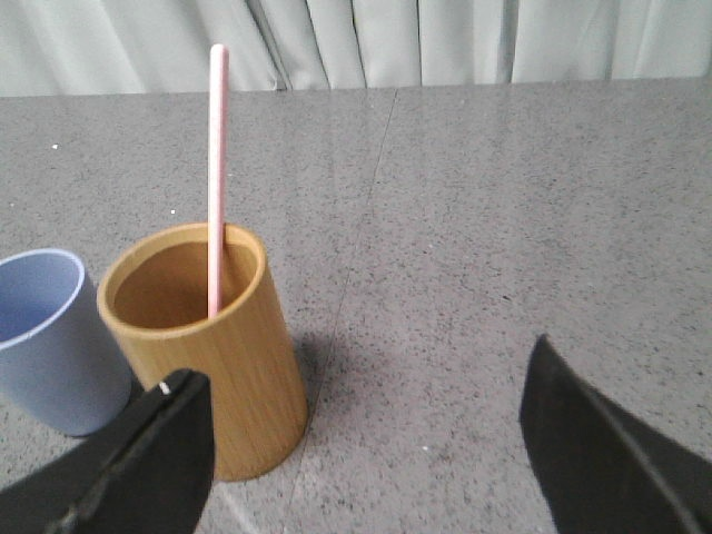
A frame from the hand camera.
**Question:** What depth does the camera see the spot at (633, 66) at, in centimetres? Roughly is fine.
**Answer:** 64

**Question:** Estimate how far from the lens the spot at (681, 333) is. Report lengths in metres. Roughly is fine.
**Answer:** 0.37

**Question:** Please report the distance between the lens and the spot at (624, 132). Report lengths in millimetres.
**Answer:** 556

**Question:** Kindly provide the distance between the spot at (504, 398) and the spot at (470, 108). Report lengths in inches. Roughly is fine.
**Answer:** 15

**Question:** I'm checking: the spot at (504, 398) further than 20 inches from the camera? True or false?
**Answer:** false

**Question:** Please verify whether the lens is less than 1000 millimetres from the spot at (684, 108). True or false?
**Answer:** true

